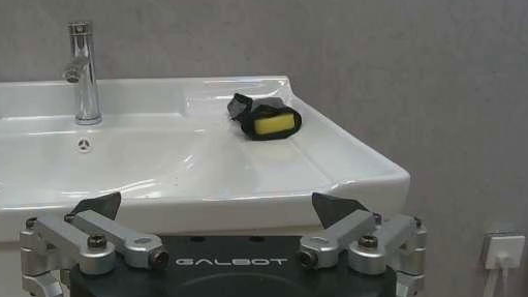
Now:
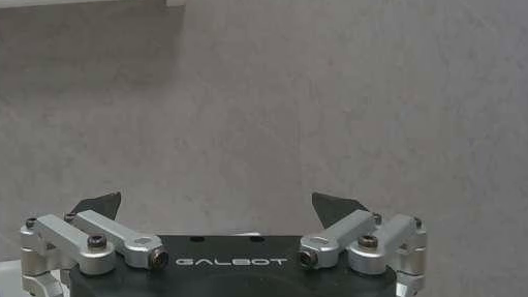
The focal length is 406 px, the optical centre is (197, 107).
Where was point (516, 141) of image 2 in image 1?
[492, 27]
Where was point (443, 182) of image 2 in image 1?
[431, 54]
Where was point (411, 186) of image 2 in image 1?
[406, 55]
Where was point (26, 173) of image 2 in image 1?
[116, 13]
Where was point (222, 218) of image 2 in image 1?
[259, 64]
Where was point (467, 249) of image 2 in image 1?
[441, 109]
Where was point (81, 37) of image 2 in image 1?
out of view
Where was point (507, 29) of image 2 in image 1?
out of view
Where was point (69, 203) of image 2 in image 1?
[146, 40]
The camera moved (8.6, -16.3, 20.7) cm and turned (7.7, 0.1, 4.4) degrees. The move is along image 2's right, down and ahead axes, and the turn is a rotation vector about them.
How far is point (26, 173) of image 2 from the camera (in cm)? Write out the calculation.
In image 1: (116, 13)
Lens distortion: small
Without the rotation = (116, 13) rotated by (-7.7, -0.1, -4.4) degrees = (112, 75)
Disparity in y = 75 - 173 = -98 px
Pixels from centre = 75 - 107 = -32 px
Depth = (focal length * move down - pixels from centre * move ahead) / disparity = (406 * (-16.3) - (-32) * 20.7) / (-98) = (-6617.8 - (-662.4)) / (-98) = -5955.4 / (-98) = 60.8 cm
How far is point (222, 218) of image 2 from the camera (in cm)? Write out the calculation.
In image 1: (259, 64)
Lens distortion: small
Without the rotation = (259, 64) rotated by (-7.7, -0.1, -4.4) degrees = (257, 114)
Disparity in y = 114 - 218 = -104 px
Pixels from centre = 114 - 107 = 7 px
Depth = (focal length * move down - pixels from centre * move ahead) / disparity = (406 * (-16.3) - 7 * 20.7) / (-104) = (-6617.8 - 144.9) / (-104) = -6762.7 / (-104) = 65.0 cm
